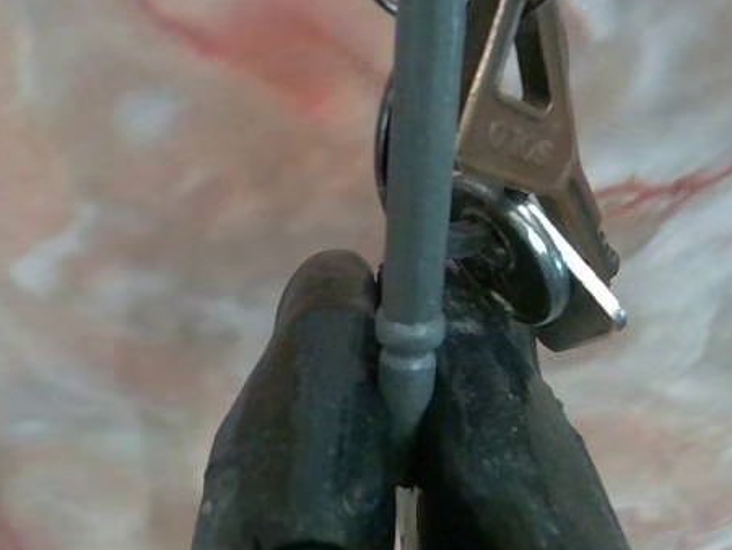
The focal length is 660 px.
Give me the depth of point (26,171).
13.2 cm
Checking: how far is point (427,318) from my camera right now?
6.6 cm
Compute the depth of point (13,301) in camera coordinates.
15.4 cm
